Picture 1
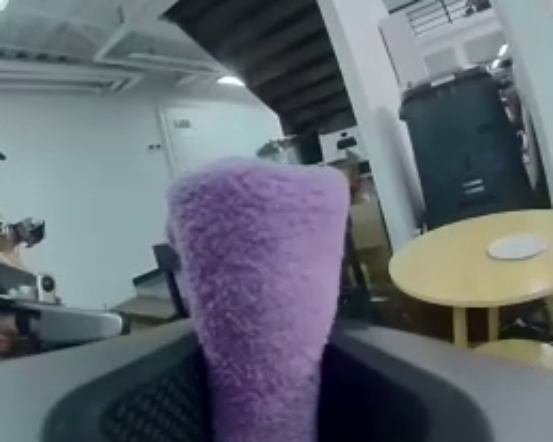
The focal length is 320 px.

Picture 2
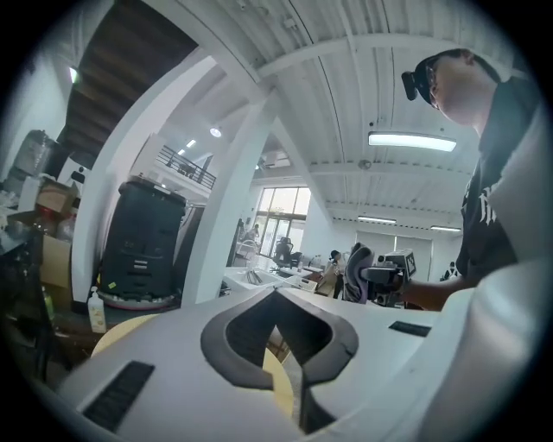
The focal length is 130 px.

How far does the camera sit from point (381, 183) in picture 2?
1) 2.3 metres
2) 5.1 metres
1
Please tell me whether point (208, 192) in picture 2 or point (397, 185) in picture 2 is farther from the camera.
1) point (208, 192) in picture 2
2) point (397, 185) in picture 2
1
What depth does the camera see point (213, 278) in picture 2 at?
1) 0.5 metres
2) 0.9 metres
2
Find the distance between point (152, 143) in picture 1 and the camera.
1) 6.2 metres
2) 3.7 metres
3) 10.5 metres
2
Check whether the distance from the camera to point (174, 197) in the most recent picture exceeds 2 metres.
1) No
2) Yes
1
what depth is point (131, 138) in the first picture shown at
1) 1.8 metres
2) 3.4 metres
2
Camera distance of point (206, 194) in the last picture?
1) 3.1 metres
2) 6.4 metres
2
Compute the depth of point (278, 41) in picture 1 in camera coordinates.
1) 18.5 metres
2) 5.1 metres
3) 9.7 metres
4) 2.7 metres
4
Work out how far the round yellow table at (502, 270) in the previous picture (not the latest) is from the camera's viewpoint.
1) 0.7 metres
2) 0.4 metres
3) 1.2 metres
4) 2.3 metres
1
